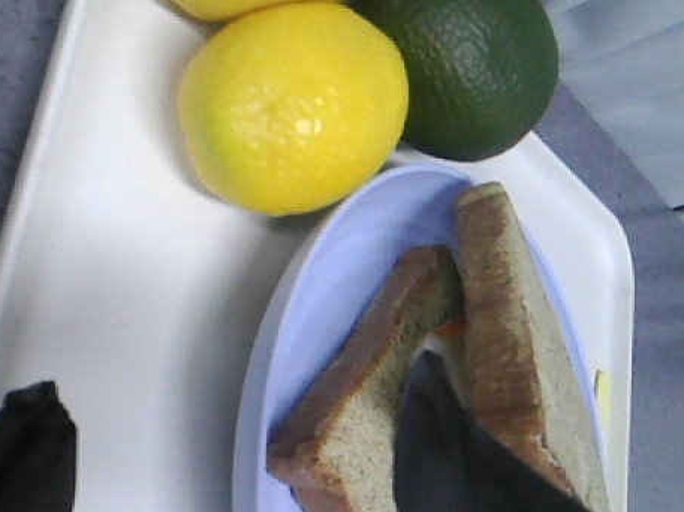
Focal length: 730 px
Suppose the fingers open to 5cm. Is the lemon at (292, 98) too wide to slip between them?
Answer: yes
When the lemon is moved to the lime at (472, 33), does it go right or left in the photo?
Answer: right
In the wrist camera's frame, what's the left/right, up/down and forward/back translation from the lime at (472, 33) to the tray at (129, 289)?
Answer: 10.9cm left, then 8.6cm down, then 4.0cm back
Is the tray at (129, 289) down or up from the lemon as it appears in the image?
Answer: down
The tray at (129, 289) is fixed in place; which horizontal direction should the sandwich be shifted to reach it?
Answer: left
The lemon won't move. To reach it, does the sandwich go up or down in the image?
Answer: up
